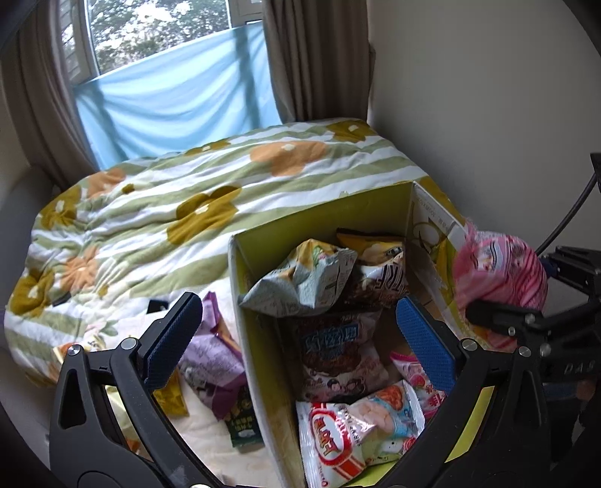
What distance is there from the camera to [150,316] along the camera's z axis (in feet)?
1.084

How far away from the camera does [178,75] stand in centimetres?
96.8

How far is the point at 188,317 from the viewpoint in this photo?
0.090 m

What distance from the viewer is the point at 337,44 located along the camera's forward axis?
948 millimetres

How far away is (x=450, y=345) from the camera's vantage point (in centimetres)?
6.3

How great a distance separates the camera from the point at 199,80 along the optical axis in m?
1.037

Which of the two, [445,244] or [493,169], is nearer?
[445,244]

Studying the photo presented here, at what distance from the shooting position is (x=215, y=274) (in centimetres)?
58.6

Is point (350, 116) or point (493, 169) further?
point (350, 116)

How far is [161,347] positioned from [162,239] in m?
0.741

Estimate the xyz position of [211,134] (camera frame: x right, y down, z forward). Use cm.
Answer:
(-56.2, -60.1, 128.9)

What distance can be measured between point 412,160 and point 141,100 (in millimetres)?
1564

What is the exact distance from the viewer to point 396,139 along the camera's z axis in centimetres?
109.2

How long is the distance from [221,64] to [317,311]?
1378 mm

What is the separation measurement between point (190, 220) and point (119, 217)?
0.386 meters

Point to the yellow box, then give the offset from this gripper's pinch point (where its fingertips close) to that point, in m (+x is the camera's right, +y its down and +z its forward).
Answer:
(263, 338), offset (-0.038, 0.075, 0.084)

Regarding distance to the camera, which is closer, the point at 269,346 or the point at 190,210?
the point at 269,346

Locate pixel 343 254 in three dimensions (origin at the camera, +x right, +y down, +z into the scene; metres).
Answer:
(0.042, 0.023, 0.223)
